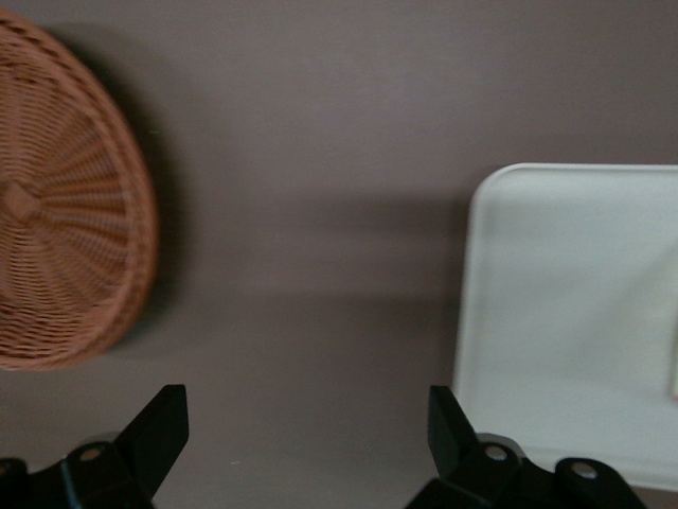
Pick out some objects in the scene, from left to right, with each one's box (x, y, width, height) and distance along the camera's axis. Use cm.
- brown wicker basket: [0, 10, 158, 360]; 36.0 cm
- white plastic tray: [453, 163, 225, 328]; 32.7 cm

